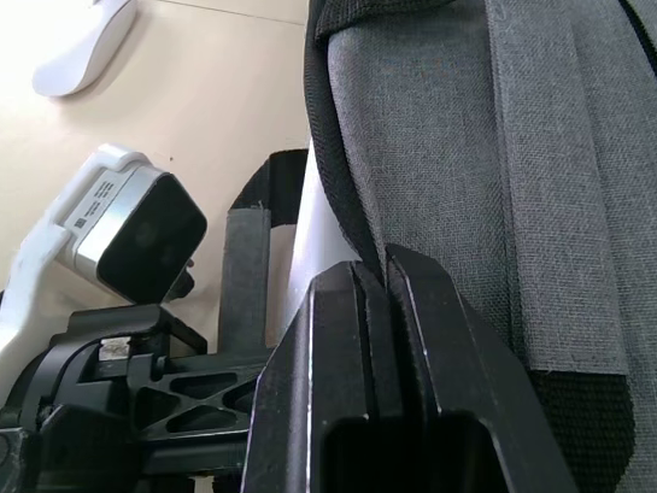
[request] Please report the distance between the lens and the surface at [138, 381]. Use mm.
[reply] 122 millimeters.
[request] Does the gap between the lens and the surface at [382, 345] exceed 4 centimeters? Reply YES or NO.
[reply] YES.
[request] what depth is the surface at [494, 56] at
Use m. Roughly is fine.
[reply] 0.11 meters.
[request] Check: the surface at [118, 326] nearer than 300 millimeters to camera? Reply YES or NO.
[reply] YES.
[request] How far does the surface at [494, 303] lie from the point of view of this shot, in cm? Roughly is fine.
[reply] 10 centimeters.
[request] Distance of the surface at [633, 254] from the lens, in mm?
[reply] 100 millimeters.
